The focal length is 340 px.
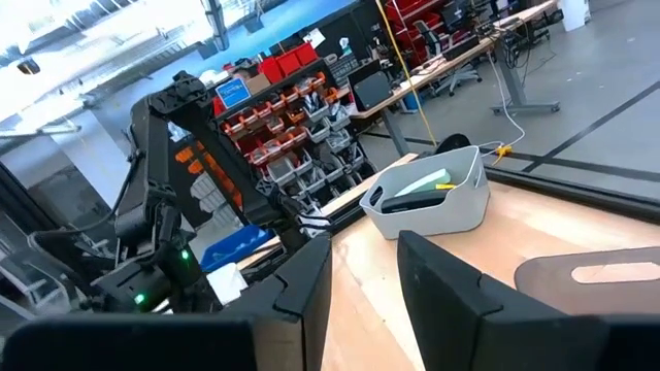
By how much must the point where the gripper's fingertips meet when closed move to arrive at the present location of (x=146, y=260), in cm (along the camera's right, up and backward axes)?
(-23.3, -6.9, -29.2)

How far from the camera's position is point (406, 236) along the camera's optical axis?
0.10 m

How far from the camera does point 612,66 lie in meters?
2.85

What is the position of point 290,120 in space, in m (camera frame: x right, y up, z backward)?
(-0.281, 0.469, -2.302)

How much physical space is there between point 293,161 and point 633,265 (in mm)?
2208

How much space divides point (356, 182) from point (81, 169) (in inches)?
154.45

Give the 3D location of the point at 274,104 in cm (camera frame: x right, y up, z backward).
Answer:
(-37.8, 56.2, -224.2)

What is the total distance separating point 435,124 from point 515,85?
1.10 m

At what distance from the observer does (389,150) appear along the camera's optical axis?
11.891 feet

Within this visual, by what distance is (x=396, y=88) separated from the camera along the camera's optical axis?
242.3cm

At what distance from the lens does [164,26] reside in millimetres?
3951

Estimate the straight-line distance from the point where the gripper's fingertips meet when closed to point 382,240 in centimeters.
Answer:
51.3

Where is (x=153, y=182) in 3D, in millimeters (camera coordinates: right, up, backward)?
(-241, 7, -450)

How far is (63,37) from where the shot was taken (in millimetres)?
3514

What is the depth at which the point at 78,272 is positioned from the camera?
605 mm

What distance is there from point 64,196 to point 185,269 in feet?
16.21

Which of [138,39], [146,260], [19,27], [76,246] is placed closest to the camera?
[146,260]

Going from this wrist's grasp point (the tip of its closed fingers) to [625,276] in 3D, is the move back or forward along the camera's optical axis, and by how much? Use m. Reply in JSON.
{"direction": "forward", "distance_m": 0.154}

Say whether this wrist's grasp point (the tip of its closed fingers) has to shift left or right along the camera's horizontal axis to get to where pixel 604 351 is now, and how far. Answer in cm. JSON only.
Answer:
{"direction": "right", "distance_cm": 1.9}

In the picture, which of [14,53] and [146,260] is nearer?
[146,260]

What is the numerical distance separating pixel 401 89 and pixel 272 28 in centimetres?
290.8

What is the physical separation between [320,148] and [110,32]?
121.43 inches

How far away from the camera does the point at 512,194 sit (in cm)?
53.1

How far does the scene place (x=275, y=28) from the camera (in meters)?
4.51

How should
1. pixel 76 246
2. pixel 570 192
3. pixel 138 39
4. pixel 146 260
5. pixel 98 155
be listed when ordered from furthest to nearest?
pixel 98 155
pixel 138 39
pixel 76 246
pixel 570 192
pixel 146 260

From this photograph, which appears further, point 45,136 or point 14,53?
point 45,136
